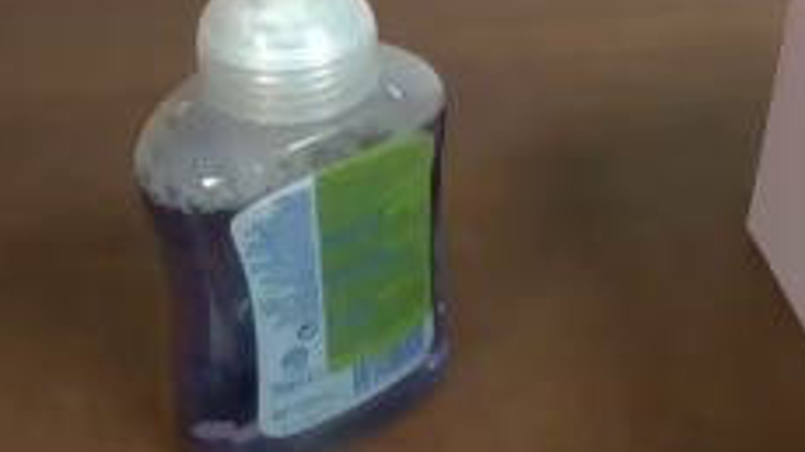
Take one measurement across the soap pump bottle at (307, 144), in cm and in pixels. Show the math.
Actual size ≈ 7.2 cm
Endpoints: (139, 164), (442, 129)
Size in the image = √((442 − 139)² + (164 − 129)²) = 305 px
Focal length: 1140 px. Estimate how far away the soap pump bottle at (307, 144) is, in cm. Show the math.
Depth = focal length × actual size / size in the image = 1140 × 7.2 / 305 = 26.9 cm
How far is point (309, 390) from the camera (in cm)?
29.2
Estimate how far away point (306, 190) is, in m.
0.258
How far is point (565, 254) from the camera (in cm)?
38.0
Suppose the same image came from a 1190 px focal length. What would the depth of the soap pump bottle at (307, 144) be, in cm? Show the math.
Depth = focal length × actual size / size in the image = 1190 × 7.2 / 305 = 28.1 cm
